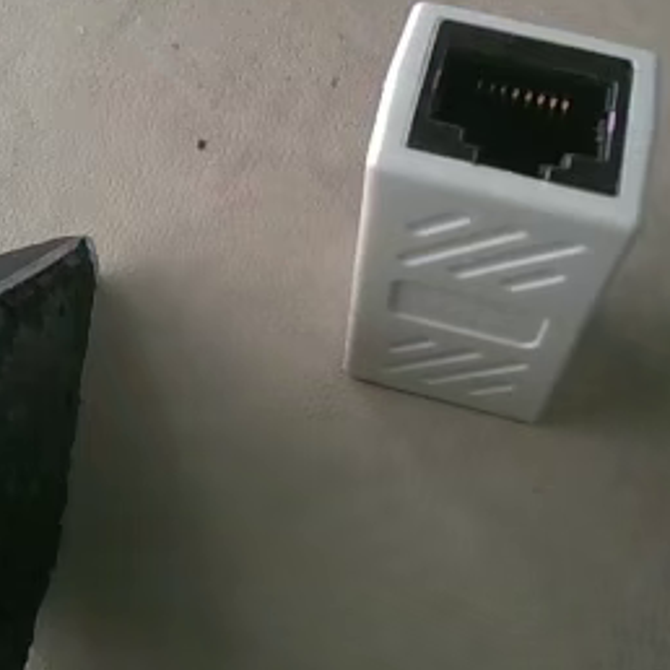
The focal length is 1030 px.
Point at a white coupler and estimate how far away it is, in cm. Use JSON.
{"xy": [505, 214], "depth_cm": 7.7}
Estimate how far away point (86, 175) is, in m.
0.110
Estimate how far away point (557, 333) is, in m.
0.085
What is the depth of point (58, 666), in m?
0.083
